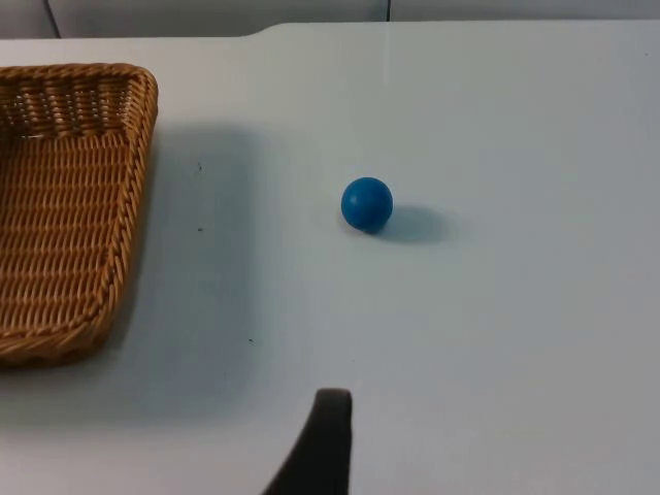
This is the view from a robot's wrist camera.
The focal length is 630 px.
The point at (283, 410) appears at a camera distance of 0.40 meters.
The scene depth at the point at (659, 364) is 0.43 meters.
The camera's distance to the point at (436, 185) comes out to 0.54 meters.
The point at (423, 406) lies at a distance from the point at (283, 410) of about 0.09 meters.
